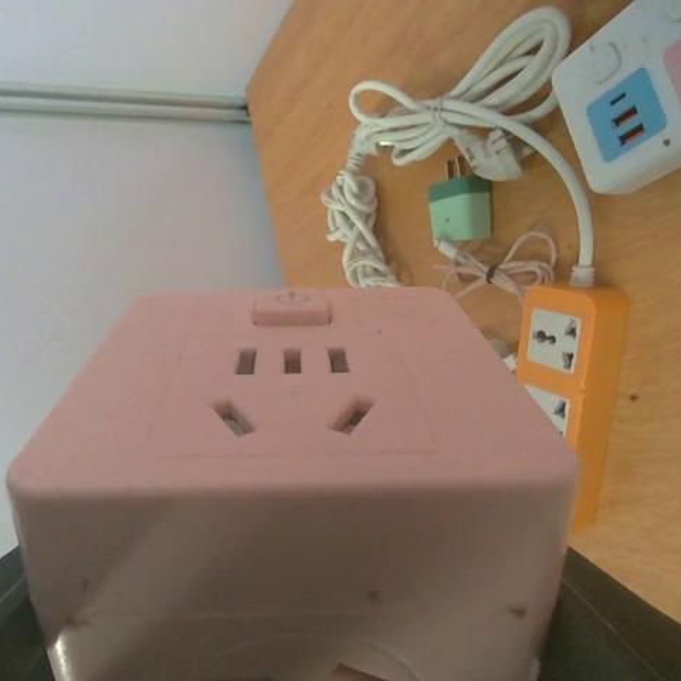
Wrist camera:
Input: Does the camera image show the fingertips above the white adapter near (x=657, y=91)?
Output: No.
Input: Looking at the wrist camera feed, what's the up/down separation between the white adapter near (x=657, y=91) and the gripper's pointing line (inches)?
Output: 2.5in up.
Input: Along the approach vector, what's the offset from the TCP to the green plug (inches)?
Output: 12.7in.
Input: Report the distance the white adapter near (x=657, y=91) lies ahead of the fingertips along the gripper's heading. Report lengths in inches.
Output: 8.5in.
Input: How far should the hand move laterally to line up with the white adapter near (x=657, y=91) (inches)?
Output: 6.6in right.
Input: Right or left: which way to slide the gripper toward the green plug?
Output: Right.
